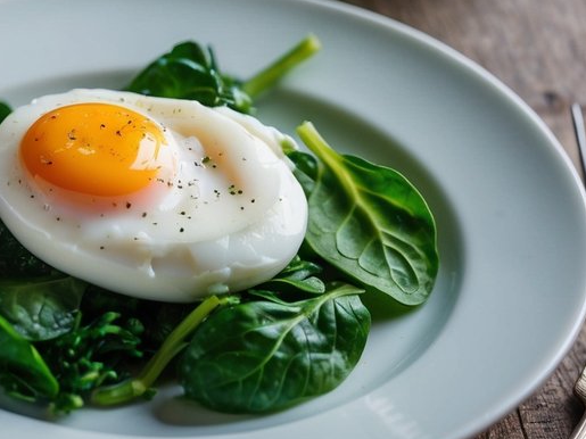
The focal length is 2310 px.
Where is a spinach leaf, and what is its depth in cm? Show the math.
Pixel: (274, 351)
Edges: (182, 382), (369, 320)
Size in pixels = sqrt((369 - 182)**2 + (382 - 320)**2) = 197 px
True size ~ 4.6 cm
Distance = focal length * true size / size in pixels = 2310 * 4.6 / 197 = 53.9 cm
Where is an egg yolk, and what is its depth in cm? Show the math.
Pixel: (96, 148)
Edges: (22, 145), (172, 154)
Size in pixels = sqrt((172 - 22)**2 + (154 - 145)**2) = 150 px
True size ~ 3.8 cm
Distance = focal length * true size / size in pixels = 2310 * 3.8 / 150 = 58.5 cm
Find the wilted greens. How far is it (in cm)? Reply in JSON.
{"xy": [154, 336], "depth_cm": 56.3}
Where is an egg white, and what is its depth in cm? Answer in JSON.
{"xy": [163, 218], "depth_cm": 57.1}
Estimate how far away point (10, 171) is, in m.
0.58
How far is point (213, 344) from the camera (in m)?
0.54
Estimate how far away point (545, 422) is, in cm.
57.7
